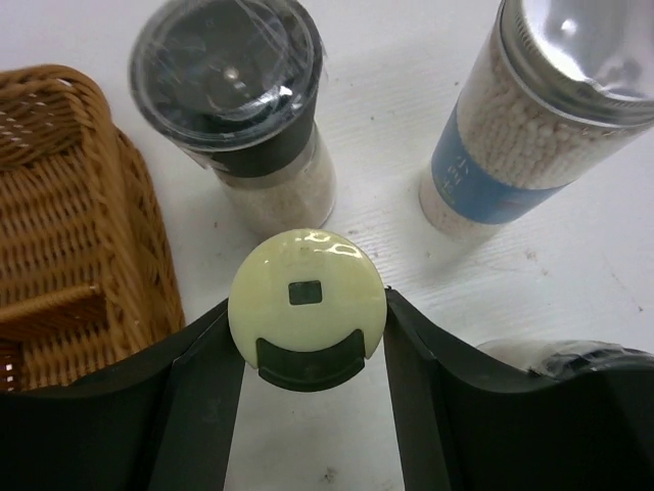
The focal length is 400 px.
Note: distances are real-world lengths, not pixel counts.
A straight line from the point at <222, 433> to the point at <415, 85> would be 240 millimetres long.
A straight line from the point at <177, 27> to the point at <611, 329> would be 262 millimetres long.
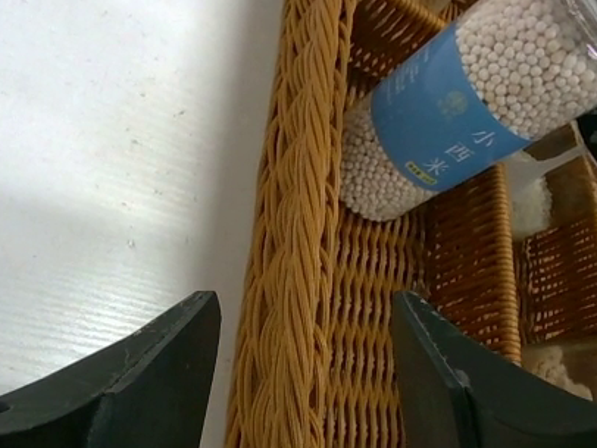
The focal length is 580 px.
A straight line from the point at <53, 166> to the point at <409, 342> would be 160 millimetres long.
A straight line from the point at <502, 110> to the point at <172, 112> would be 140 millimetres long.
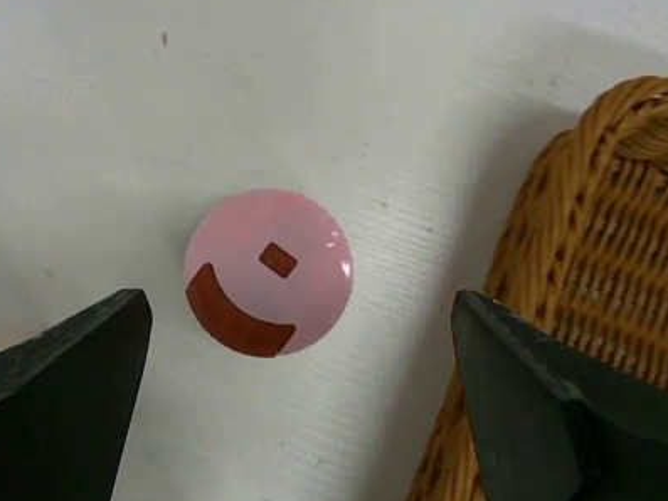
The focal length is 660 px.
A straight line from the point at <665, 261> to the point at <508, 170> would be 82 millimetres long.
A straight line from the point at <466, 66> to the point at <133, 143> would be 153 millimetres long.
